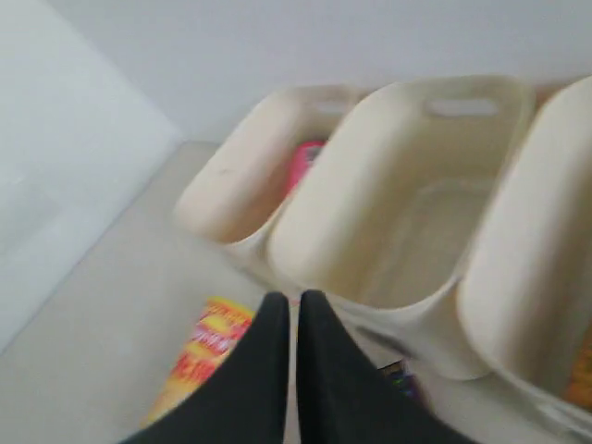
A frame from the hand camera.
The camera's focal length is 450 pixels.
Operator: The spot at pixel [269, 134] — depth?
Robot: Roughly 0.605 meters from the viewpoint.
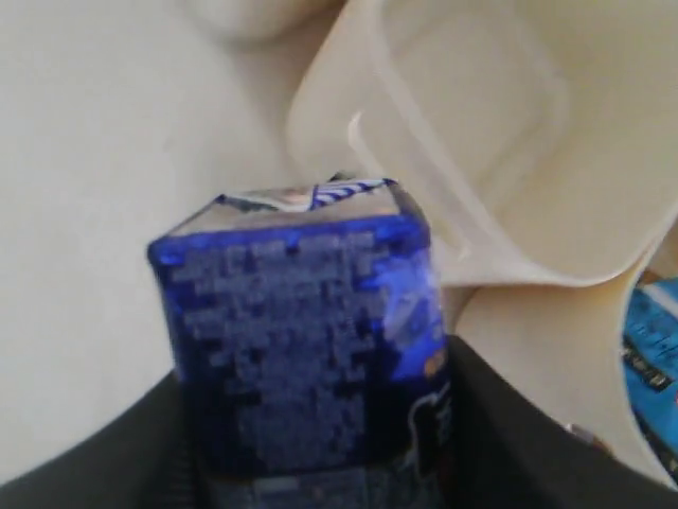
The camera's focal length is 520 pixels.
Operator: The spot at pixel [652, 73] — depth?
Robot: Roughly 0.332 meters from the viewpoint.
